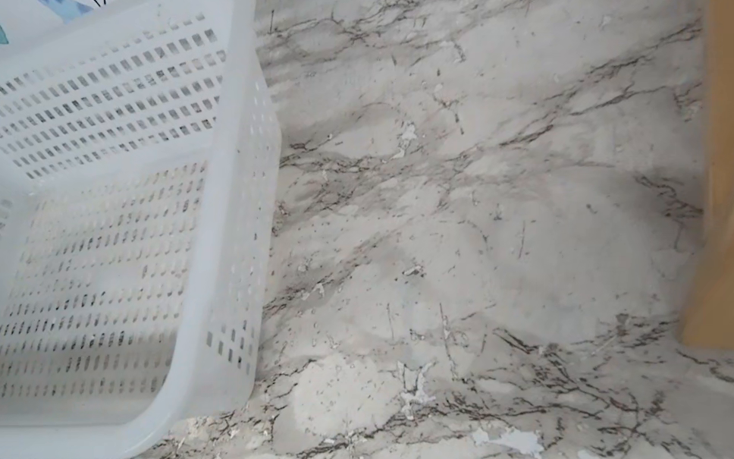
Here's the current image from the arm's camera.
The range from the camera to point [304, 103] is 39.2 cm.
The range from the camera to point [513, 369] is 25.5 cm.
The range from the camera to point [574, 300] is 26.0 cm.
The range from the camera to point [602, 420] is 23.1 cm.
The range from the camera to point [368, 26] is 40.2 cm.
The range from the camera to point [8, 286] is 41.8 cm.
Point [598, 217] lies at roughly 27.4 cm from the camera.
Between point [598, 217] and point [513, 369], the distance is 8.7 cm.
